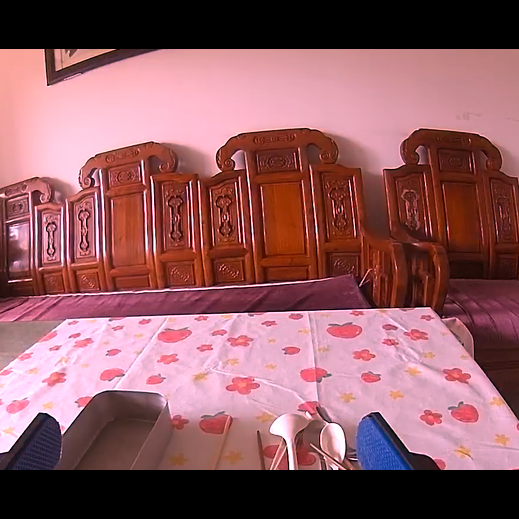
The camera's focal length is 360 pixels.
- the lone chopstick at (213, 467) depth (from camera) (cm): 39.1
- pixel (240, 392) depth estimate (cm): 56.0
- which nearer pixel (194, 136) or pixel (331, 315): pixel (331, 315)
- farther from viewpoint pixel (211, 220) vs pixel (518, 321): pixel (211, 220)
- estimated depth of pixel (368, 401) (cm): 51.1
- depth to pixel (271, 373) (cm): 61.5
